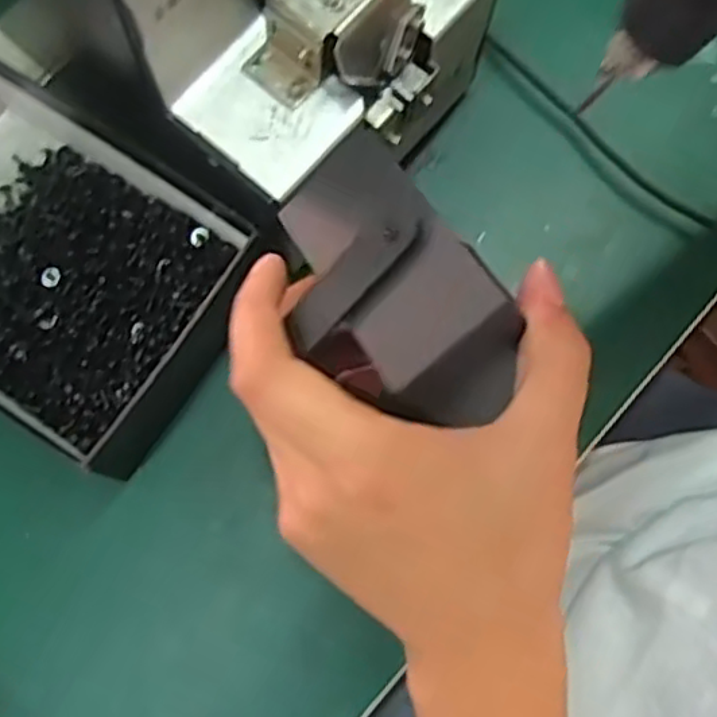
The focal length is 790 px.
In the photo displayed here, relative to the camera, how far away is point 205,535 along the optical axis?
0.321m

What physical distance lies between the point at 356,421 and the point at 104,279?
169 mm

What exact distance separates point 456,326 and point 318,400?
0.042m

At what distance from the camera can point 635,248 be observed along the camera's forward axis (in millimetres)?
364

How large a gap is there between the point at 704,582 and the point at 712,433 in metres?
0.127

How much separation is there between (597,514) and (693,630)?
0.310 ft

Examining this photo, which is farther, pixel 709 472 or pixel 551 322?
pixel 709 472

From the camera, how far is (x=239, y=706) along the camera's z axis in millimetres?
309

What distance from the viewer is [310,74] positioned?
0.931ft

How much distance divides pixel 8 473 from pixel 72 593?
0.057 metres

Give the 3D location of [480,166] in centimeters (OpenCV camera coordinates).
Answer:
(5.5, -8.7, 36.9)

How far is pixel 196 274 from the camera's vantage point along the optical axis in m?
0.330

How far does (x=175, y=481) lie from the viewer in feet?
1.070

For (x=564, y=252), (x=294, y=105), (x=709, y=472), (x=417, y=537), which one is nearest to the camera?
(x=417, y=537)

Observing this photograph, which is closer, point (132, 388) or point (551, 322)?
point (551, 322)

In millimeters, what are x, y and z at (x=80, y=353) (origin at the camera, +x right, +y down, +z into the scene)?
(-118, -2, 329)

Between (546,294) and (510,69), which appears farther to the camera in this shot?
(510,69)

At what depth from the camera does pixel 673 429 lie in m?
0.491

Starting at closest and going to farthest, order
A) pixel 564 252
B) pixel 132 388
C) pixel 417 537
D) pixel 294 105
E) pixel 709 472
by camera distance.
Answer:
pixel 417 537, pixel 294 105, pixel 132 388, pixel 564 252, pixel 709 472

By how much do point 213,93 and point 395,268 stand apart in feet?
0.354

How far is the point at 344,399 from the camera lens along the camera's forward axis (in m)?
0.221

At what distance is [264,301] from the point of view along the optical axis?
23.4cm

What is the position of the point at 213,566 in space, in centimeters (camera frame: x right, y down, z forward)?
(-6.0, 8.6, 31.8)
